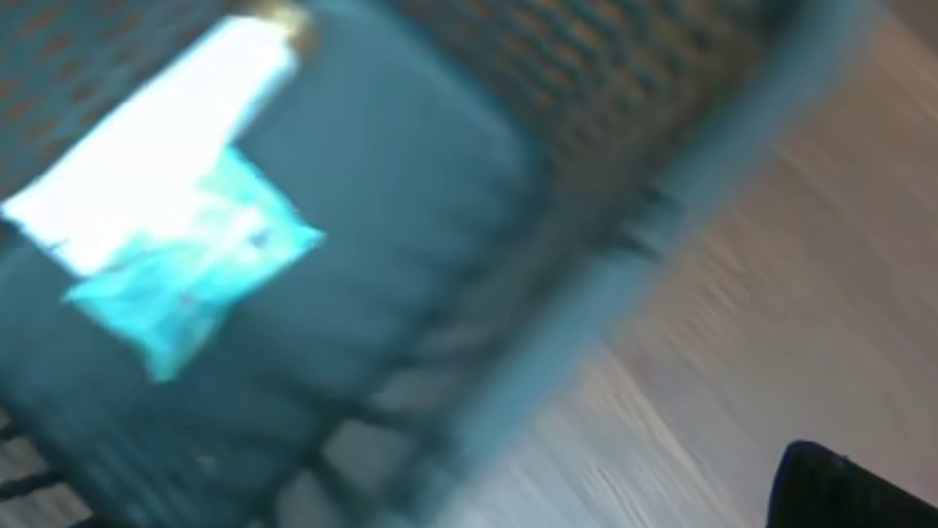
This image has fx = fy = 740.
The left/right gap between the gripper fingers and the pale packet near (196, 265) measures 10.7 cm left.
Along the gripper's pointing direction, the pale packet near (196, 265) lies ahead of the fingertips by 33.6 cm.
